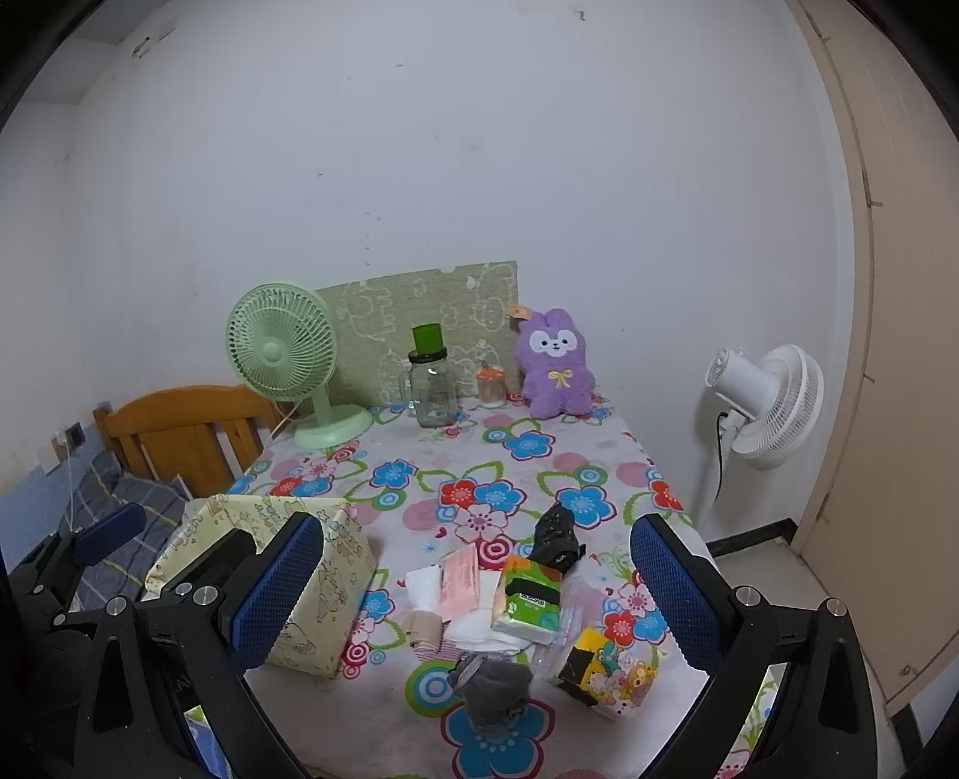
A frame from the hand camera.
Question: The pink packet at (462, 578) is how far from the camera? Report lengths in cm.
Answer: 32.5 cm

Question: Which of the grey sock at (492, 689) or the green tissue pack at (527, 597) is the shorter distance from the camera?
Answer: the grey sock

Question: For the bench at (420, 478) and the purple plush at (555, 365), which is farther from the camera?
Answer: the purple plush

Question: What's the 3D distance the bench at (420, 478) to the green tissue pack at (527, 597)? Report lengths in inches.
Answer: 11.9 in

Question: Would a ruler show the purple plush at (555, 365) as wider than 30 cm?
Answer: nope

